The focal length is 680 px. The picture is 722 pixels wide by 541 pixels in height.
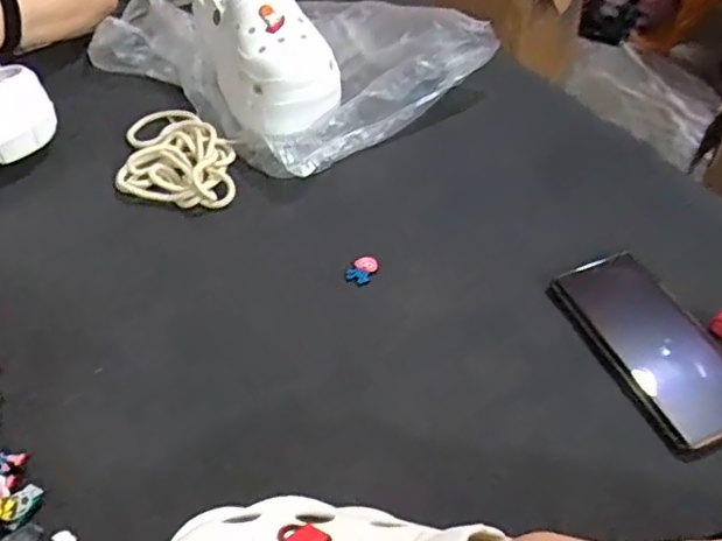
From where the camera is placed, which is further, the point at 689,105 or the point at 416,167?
the point at 689,105

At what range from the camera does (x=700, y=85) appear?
2.023 meters

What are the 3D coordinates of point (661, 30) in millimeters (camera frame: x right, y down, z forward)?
(1086, -865, 2436)

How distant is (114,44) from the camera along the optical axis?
76.4cm

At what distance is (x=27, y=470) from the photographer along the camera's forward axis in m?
0.445

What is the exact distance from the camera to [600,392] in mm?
464

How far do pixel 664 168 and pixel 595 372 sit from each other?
0.252 metres

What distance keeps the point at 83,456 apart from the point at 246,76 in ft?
1.235

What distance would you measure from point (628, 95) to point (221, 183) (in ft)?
5.619

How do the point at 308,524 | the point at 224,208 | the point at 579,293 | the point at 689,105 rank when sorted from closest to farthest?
the point at 308,524, the point at 579,293, the point at 224,208, the point at 689,105

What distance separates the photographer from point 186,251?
23.25 inches

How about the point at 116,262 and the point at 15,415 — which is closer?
the point at 15,415

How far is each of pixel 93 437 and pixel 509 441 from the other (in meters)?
0.289

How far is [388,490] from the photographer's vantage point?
424 millimetres

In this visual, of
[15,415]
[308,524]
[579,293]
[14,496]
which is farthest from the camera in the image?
[579,293]

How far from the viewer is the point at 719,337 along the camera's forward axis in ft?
1.585

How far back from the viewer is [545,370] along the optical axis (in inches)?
19.34

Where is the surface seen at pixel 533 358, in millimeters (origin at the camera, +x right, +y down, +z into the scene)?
(129, 66, 505)

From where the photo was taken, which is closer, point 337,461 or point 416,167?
point 337,461

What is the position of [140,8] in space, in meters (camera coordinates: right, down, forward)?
(-0.255, -0.303, 0.782)

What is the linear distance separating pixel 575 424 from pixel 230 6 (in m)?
0.508

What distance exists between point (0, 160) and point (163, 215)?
17.2cm

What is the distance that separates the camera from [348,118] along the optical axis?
2.105 feet
